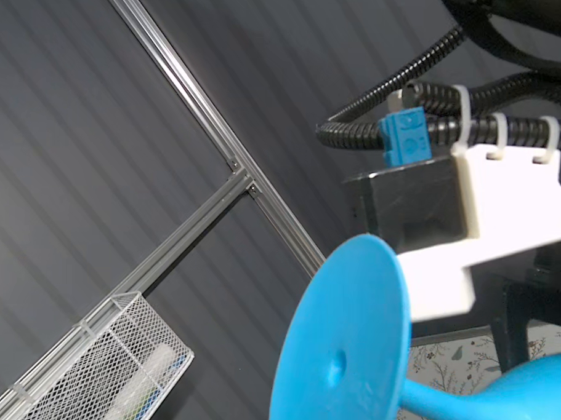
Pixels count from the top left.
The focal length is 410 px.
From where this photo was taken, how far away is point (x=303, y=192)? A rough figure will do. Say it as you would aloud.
Eighty-four centimetres
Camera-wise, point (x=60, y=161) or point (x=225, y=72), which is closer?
Point (x=60, y=161)
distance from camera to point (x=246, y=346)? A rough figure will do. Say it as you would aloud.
Seventy-four centimetres
